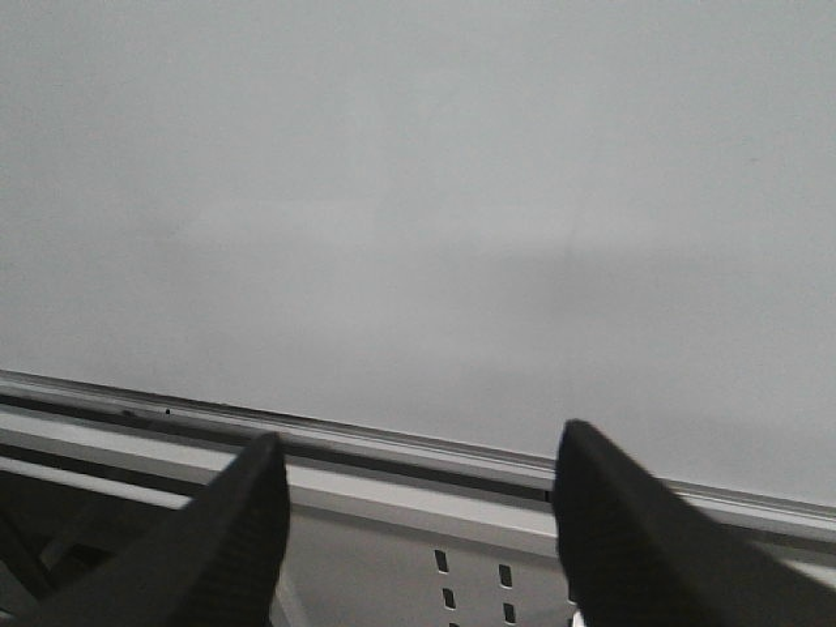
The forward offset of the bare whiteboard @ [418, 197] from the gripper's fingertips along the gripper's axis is 0.139 meters.
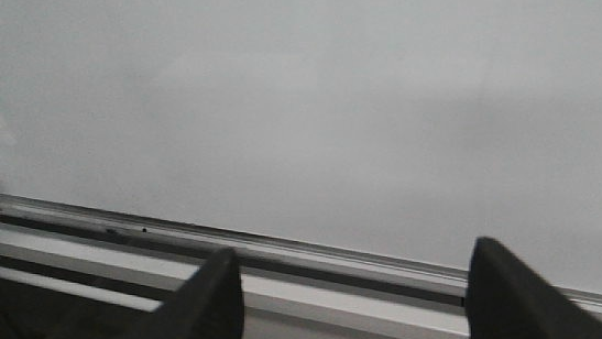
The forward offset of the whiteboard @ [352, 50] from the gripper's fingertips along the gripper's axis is 0.140 meters.
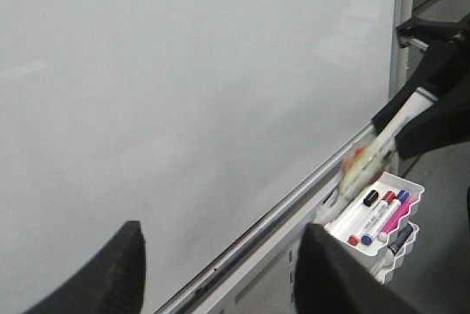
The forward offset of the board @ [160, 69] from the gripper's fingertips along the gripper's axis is 0.233 meters.
